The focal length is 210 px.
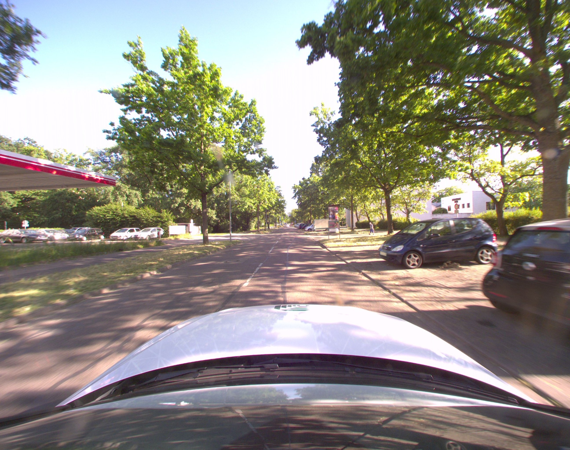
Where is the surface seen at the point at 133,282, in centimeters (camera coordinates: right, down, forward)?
(-504, 189, 692)

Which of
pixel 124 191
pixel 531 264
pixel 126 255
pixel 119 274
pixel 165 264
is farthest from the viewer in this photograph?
pixel 124 191

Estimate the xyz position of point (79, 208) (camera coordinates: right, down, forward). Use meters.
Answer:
(-45.03, -3.26, 45.95)

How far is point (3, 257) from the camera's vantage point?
30.2ft

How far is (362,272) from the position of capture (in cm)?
680

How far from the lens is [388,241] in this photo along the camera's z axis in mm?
7848

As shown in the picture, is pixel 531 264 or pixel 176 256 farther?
pixel 176 256

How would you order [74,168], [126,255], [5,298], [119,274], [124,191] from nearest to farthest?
[5,298]
[119,274]
[126,255]
[74,168]
[124,191]

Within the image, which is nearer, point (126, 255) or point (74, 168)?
point (126, 255)

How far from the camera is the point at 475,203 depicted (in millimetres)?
57090

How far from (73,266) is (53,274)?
2059 millimetres

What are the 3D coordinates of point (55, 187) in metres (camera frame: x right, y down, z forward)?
(-18.71, -2.84, 17.10)

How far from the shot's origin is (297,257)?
10.2 meters

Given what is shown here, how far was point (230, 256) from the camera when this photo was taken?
1099 cm

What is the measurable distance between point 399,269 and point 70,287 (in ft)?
32.1

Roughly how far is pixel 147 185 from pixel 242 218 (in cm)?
2419

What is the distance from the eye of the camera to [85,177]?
47.8 feet

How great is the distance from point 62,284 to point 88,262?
503cm

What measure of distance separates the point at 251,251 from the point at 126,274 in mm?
6515

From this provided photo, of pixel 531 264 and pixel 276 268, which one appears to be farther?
pixel 276 268

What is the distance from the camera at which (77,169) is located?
46.0 feet

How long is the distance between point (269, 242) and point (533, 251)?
17392mm

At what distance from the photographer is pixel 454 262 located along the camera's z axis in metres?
7.03
